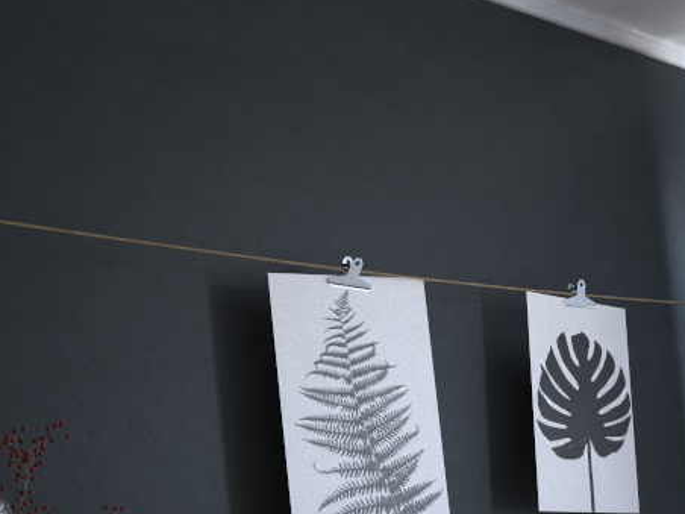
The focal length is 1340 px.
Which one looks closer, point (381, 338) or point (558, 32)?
point (381, 338)

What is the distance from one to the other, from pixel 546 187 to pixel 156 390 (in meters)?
1.43

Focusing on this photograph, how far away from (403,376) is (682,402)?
122cm

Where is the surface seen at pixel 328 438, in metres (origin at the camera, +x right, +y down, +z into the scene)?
(-0.03, 0.40, 2.94)

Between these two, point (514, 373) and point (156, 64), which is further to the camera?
point (514, 373)

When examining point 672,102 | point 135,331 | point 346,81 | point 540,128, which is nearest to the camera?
point 135,331

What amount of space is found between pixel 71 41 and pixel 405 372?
3.39ft

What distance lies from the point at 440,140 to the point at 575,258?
56 cm

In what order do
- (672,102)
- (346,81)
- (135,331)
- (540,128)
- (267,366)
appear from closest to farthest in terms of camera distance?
(135,331) < (267,366) < (346,81) < (540,128) < (672,102)

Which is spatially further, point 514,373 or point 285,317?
point 514,373

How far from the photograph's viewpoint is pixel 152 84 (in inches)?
118

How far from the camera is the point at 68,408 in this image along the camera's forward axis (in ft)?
8.76

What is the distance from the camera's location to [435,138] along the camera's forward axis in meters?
3.52

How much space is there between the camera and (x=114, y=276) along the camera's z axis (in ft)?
9.22

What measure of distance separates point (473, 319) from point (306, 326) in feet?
2.09

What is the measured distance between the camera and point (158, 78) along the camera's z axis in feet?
9.84

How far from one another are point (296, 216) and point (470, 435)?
720 millimetres

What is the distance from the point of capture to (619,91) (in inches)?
161

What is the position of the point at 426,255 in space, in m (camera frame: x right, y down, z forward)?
(0.21, 0.00, 3.40)

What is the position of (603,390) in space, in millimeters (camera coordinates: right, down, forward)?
(703, 357, 3562)

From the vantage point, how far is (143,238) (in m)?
2.88

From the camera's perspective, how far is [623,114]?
4078mm

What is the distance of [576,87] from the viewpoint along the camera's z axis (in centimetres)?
396
